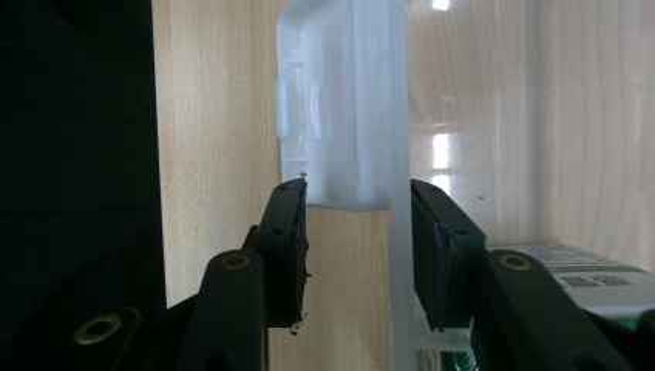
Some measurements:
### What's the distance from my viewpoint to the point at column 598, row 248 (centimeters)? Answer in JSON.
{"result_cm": 16.0}

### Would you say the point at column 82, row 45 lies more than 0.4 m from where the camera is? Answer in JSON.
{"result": false}

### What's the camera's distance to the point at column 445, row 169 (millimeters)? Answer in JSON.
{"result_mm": 164}

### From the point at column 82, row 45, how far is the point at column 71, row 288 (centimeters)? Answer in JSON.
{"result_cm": 14.7}

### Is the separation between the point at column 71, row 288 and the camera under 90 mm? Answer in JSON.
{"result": false}

